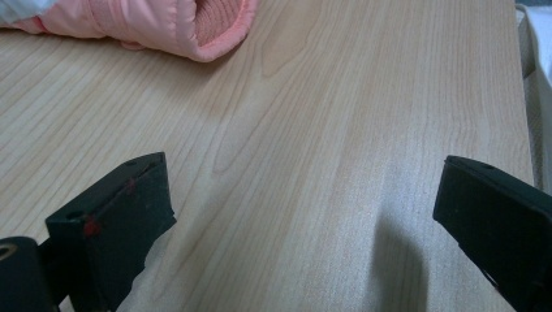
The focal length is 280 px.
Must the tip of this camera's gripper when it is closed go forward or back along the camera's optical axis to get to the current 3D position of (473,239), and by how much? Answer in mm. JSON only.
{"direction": "back", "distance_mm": 38}

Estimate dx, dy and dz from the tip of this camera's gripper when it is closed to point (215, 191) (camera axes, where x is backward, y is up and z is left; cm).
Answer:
(-0.1, -0.7, 3.4)

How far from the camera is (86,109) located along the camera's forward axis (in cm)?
13.5

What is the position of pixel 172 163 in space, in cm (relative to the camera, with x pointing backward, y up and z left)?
(-12.1, -0.3, 4.4)

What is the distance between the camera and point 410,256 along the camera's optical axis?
0.335 feet

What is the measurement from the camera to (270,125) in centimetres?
13.1

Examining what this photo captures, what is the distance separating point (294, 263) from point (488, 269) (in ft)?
0.186

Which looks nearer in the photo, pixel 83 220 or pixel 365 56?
pixel 83 220

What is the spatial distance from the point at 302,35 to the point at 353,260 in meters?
0.125

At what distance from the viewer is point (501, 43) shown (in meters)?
0.161

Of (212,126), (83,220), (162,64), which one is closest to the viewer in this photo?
(83,220)

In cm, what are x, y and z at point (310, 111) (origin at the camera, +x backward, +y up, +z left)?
(-13.5, 2.2, -1.6)

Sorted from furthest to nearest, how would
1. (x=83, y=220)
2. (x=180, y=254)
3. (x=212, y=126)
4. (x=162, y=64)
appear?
(x=162, y=64) > (x=212, y=126) > (x=180, y=254) > (x=83, y=220)

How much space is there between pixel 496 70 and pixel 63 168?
0.217 metres

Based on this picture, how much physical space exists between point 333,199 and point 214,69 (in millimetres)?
92

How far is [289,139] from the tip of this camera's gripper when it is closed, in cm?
2.1

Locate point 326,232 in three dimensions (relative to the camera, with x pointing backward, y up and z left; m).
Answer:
(-0.107, -0.029, -0.019)

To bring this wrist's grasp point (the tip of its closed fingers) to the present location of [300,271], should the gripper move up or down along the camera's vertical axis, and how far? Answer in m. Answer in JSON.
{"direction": "down", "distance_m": 0.033}

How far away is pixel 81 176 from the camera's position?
0.118 m

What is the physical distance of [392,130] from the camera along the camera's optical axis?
0.427 ft

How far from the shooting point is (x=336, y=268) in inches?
3.95

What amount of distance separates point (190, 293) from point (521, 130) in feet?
0.520

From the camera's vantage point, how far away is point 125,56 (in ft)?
0.505

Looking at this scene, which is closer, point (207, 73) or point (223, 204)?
point (223, 204)

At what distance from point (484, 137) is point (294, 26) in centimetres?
11.5

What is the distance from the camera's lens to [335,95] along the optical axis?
0.140 metres

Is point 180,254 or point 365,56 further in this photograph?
point 365,56
